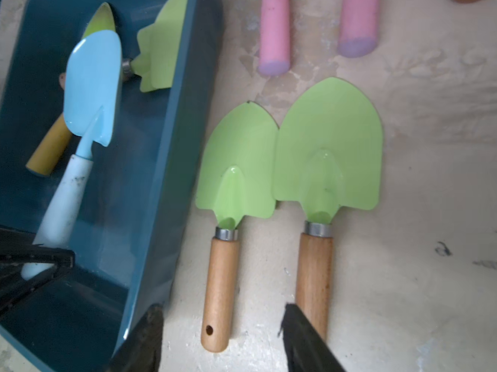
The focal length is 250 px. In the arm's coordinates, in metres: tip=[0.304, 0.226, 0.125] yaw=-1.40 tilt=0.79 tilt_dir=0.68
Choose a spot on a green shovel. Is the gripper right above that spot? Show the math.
Green shovel: at (330, 138)
Where the gripper would land: (289, 280)
Gap right in the image ≈ 0.037 m
Gap up in the image ≈ 0.099 m
Image right, in the arm's axes = (cos(yaw), sin(yaw)) = (cos(-1.40), sin(-1.40)) = (0.170, -0.985)
Image up, in the arm's axes = (-sin(yaw), cos(yaw)) = (0.985, 0.170)
Move = gap right × image right + gap up × image up = 0.037 × (0.170, -0.985) + 0.099 × (0.985, 0.170) = (0.104, -0.020) m
Goal = tip + move = (0.304, 0.226) + (0.104, -0.020) = (0.408, 0.206) m
Distance to move = √(0.104² + (-0.020)²) = 0.106 m
Lined up (within 0.02 m)? 0.106 ≥ 0.02, so no
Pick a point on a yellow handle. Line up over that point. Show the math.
Yellow handle: at (223, 249)
Where the gripper would land: (289, 280)
Gap right in the image ≈ -0.044 m
Gap up in the image ≈ 0.021 m
Image right, in the arm's axes = (cos(yaw), sin(yaw)) = (cos(-1.40), sin(-1.40)) = (0.170, -0.985)
Image up, in the arm's axes = (-sin(yaw), cos(yaw)) = (0.985, 0.170)
Move = gap right × image right + gap up × image up = -0.044 × (0.170, -0.985) + 0.021 × (0.985, 0.170) = (0.013, 0.047) m
Goal = tip + move = (0.304, 0.226) + (0.013, 0.047) = (0.317, 0.273) m
Distance to move = √(0.013² + 0.047²) = 0.049 m
Lined up to begin with (within 0.02 m)? 0.049 ≥ 0.02, so no
